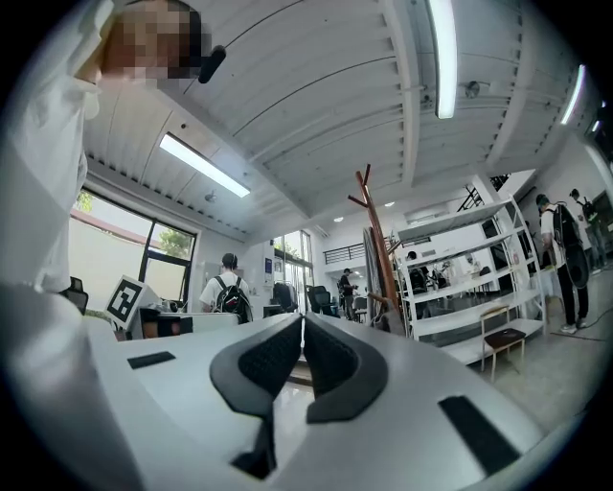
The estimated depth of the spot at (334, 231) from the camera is 5.29 metres.
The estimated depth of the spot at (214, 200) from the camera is 1.85 metres.
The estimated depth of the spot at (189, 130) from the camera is 1.13 metres.
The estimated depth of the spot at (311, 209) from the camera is 2.88 metres.
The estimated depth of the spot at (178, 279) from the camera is 2.37 metres.
